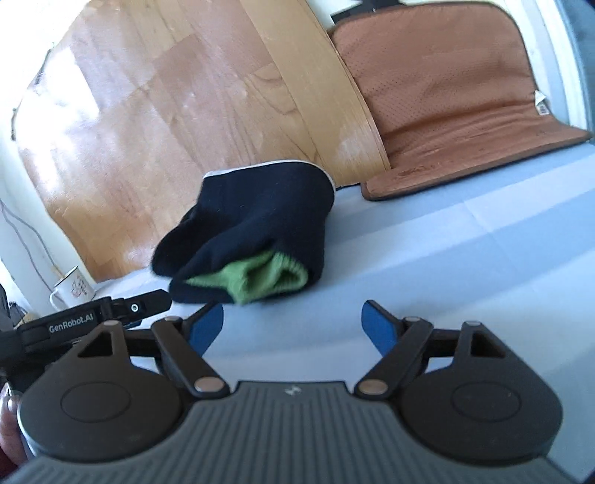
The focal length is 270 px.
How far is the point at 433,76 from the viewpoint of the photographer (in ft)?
1.041

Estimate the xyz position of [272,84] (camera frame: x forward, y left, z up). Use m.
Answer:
(0.371, 0.026, 0.231)

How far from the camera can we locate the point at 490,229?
17.4 cm

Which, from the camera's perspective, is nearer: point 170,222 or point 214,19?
point 214,19

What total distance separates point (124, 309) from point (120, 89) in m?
0.436

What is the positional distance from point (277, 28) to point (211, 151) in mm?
232

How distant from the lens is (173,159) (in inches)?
17.88

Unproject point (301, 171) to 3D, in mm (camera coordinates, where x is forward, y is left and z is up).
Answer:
(287, -12, 71)

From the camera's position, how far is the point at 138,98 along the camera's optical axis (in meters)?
0.396

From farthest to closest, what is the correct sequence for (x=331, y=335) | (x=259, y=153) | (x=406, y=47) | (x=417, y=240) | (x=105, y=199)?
(x=105, y=199)
(x=259, y=153)
(x=406, y=47)
(x=417, y=240)
(x=331, y=335)

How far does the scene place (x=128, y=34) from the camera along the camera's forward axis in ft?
1.087

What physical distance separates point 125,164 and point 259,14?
1.209 ft

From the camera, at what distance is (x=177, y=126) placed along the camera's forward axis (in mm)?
423

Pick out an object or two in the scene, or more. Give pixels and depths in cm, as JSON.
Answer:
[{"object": "brown leather cushion", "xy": [446, 93], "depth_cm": 32.3}, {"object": "white enamel mug", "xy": [73, 290], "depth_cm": 50.1}]

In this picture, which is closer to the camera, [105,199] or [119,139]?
[119,139]

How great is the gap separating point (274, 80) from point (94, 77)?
36.4cm

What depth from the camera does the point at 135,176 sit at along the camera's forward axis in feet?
1.563

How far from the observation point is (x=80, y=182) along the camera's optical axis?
1.602ft
